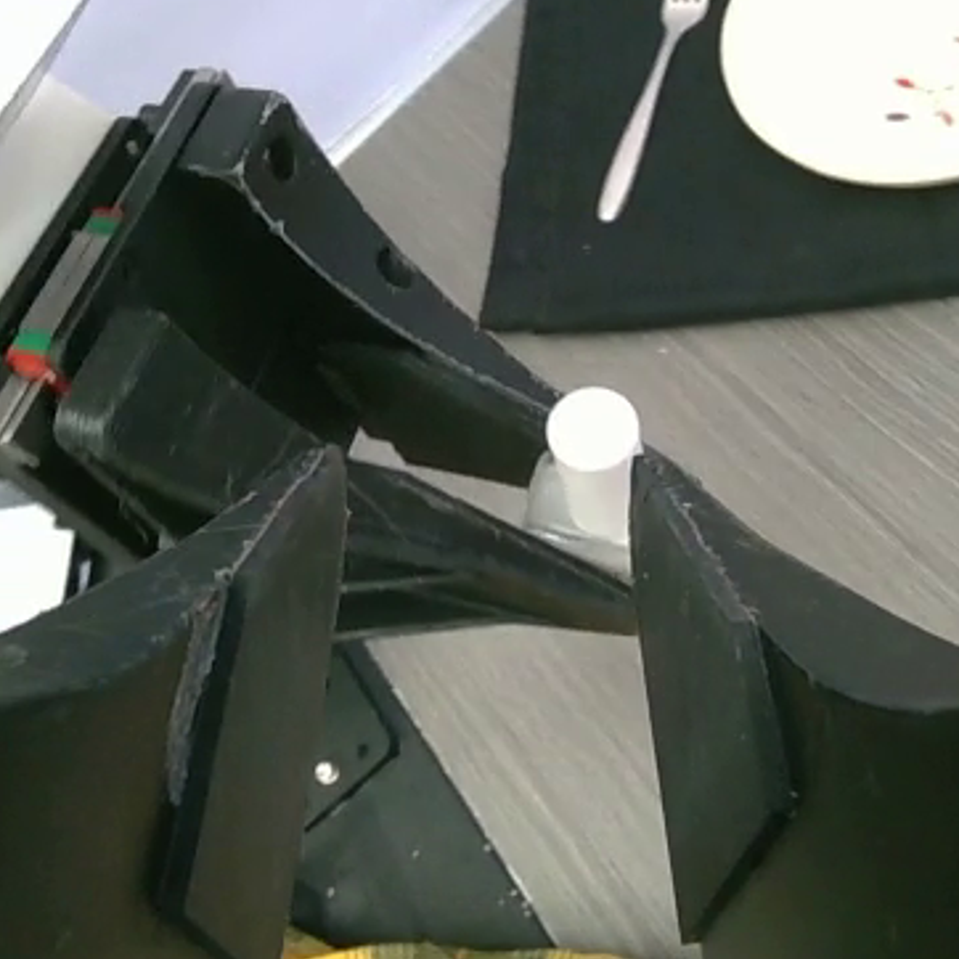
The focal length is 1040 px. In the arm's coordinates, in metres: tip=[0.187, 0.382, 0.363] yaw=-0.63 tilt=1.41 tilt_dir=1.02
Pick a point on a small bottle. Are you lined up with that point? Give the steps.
Small bottle: at (581, 486)
Where the gripper would land if it went straight down: (830, 784)
Gap right in the image ≈ 0.006 m, after correcting for the viewing angle (in raw pixels, the point is left of the landing spot)
Gap up in the image ≈ 0.011 m
Image right, in the arm's axes = (cos(yaw), sin(yaw)) = (cos(-0.63), sin(-0.63)) = (0.808, -0.589)
Image up, in the arm's axes = (-sin(yaw), cos(yaw)) = (0.589, 0.808)
Move = gap right * image right + gap up * image up = 0.006 * (0.808, -0.589) + 0.011 * (0.589, 0.808) = (0.011, 0.005) m
New position = tip + move = (0.187, 0.382) + (0.011, 0.005) = (0.198, 0.387) m
Length of the move = sqrt(0.011^2 + 0.005^2) = 0.012 m
Lined up (within 0.02 m)? 0.012 < 0.02, so yes
